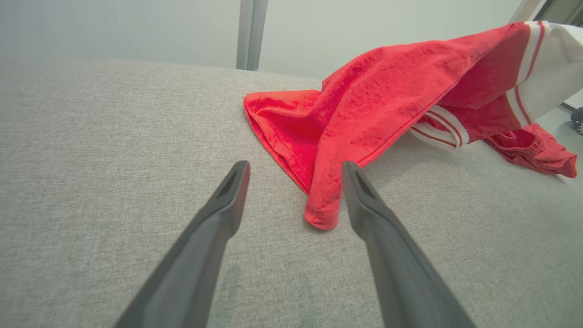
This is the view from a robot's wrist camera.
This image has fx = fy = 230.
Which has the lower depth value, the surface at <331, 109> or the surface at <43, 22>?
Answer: The surface at <331, 109>.
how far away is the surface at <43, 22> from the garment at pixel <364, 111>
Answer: 75.5 cm.
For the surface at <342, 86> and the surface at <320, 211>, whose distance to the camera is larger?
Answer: The surface at <342, 86>.
